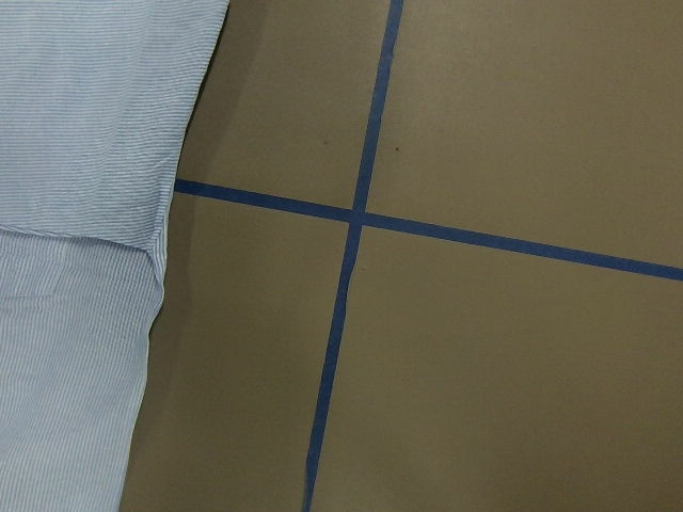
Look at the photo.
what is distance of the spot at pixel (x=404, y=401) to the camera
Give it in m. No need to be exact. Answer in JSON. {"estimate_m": 0.38}
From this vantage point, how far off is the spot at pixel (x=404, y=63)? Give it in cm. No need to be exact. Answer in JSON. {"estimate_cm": 38}
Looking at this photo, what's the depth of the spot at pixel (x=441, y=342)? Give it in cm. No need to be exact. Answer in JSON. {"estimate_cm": 38}
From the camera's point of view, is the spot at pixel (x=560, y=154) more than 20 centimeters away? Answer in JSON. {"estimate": true}
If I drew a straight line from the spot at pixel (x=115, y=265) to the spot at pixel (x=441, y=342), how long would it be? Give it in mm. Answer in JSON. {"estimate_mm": 252}
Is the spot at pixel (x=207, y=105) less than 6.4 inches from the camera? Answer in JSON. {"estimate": false}
